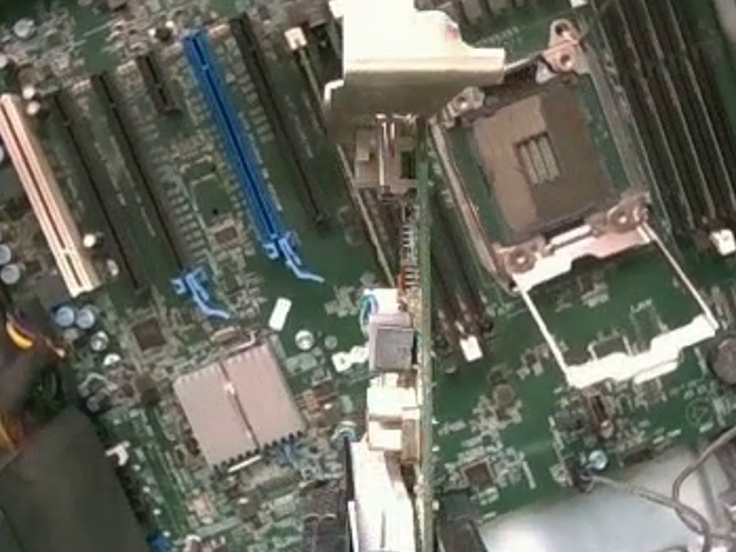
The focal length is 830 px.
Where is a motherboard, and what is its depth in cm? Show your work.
Location: (167, 196)
Edge pixels: (55, 328), (723, 46)
Size in pixels = sqrt((723 - 55)**2 + (328 - 46)**2) = 725 px
Actual size ~ 30.6 cm
Depth = focal length * actual size / size in pixels = 830 * 30.6 / 725 = 35.0 cm
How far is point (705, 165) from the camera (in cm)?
35.3
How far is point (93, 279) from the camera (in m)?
0.346
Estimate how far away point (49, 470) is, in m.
0.287
